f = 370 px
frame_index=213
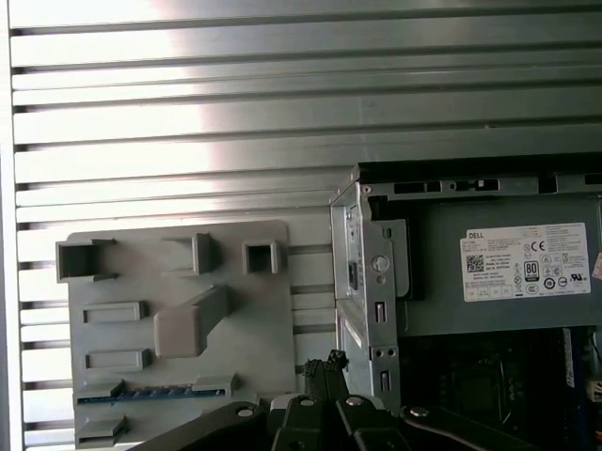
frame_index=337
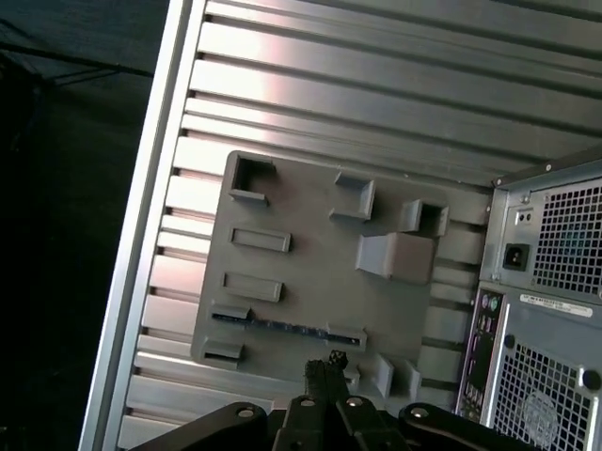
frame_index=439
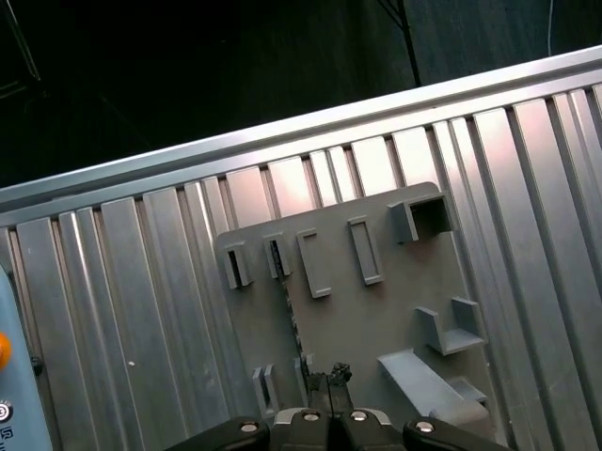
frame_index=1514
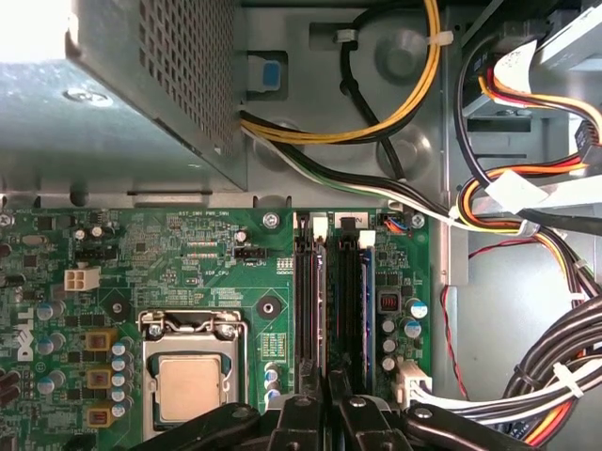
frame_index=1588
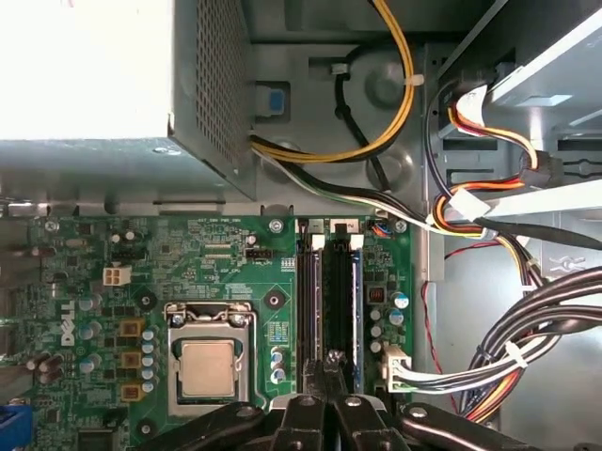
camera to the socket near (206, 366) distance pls Approximately 0.211 m
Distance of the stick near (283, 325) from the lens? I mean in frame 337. Approximately 0.349 m
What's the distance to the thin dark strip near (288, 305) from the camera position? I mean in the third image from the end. Approximately 0.321 m
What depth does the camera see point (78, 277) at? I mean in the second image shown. Approximately 1.153 m
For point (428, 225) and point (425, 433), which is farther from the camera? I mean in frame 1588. Point (428, 225)
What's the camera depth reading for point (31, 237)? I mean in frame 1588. Approximately 0.216 m
